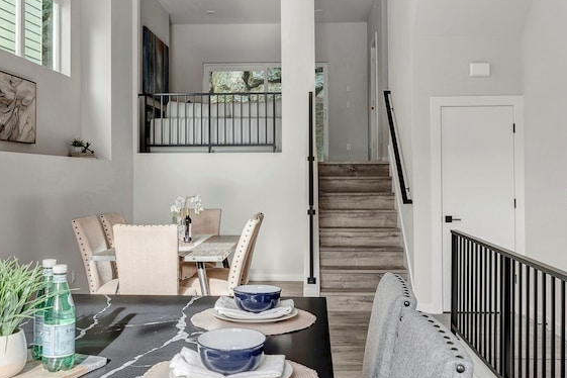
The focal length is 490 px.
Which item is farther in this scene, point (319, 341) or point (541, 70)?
point (541, 70)

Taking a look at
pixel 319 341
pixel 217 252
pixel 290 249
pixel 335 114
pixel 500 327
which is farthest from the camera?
pixel 335 114

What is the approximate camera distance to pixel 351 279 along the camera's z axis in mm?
4968

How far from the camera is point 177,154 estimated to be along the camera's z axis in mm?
6429

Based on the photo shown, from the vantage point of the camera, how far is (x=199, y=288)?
366 centimetres

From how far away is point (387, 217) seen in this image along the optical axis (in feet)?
18.9

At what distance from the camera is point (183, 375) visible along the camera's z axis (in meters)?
1.10

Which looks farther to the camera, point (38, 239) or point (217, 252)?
point (38, 239)

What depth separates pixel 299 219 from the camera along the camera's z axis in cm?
637

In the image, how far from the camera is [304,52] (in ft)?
20.6

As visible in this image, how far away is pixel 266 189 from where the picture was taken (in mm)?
6410

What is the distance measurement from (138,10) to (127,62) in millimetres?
834

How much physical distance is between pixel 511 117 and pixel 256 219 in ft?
9.54

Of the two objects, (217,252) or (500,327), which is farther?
(217,252)

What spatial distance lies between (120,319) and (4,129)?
11.0 ft

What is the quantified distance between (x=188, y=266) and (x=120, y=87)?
2.66 meters

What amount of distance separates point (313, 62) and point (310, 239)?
2.60 meters

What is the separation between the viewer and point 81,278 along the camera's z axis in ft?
17.1

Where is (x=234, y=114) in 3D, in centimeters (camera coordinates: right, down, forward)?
(-67, -102, 671)

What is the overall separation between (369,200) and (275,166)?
130 cm

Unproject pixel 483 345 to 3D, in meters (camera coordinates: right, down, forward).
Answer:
(1.41, 1.10, 3.44)

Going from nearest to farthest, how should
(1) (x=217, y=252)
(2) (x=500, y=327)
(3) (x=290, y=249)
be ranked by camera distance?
(2) (x=500, y=327), (1) (x=217, y=252), (3) (x=290, y=249)

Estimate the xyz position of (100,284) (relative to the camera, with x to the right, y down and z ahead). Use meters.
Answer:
(-1.43, 0.75, 3.81)
